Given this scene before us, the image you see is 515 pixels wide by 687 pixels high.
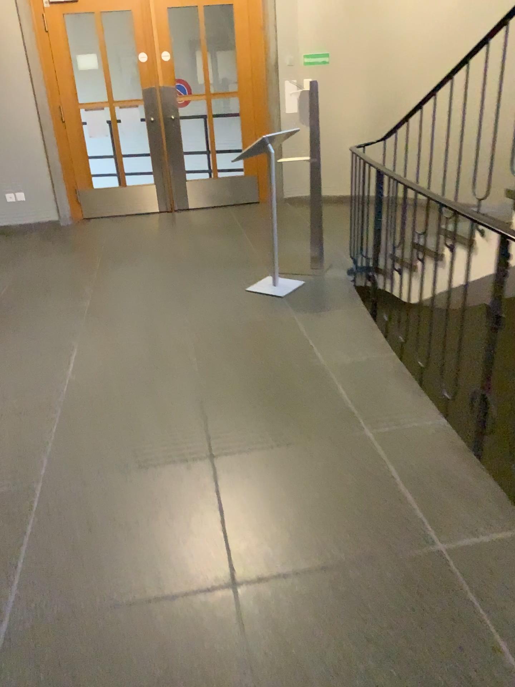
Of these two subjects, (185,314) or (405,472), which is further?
(185,314)

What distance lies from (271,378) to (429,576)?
139 cm

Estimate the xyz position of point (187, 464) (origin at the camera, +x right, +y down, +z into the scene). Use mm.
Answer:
(-283, 528, 2365)

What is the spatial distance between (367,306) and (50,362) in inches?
77.5

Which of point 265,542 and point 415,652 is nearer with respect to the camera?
point 415,652

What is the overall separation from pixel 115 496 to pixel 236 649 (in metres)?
0.82

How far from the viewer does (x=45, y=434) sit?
263 centimetres

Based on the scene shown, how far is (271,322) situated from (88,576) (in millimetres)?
2068

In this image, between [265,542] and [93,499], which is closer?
[265,542]

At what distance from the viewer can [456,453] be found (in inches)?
91.2

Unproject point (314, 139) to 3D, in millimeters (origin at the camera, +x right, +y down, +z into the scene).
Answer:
(407, -1392, 4070)

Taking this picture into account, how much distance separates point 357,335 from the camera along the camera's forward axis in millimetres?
3369

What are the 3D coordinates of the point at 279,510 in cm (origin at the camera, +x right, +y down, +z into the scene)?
(8, 63, 209)

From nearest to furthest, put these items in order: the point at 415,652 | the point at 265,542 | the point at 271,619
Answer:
the point at 415,652 → the point at 271,619 → the point at 265,542

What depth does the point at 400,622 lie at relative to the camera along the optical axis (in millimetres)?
1633

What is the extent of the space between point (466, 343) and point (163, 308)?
2.18 meters

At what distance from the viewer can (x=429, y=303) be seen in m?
2.71

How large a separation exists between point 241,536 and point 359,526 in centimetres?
41

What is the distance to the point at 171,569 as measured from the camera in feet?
6.12

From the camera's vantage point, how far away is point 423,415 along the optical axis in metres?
2.58

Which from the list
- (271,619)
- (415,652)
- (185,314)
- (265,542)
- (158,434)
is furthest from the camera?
(185,314)

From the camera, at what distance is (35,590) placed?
71.7 inches

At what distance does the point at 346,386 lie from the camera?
9.36 ft
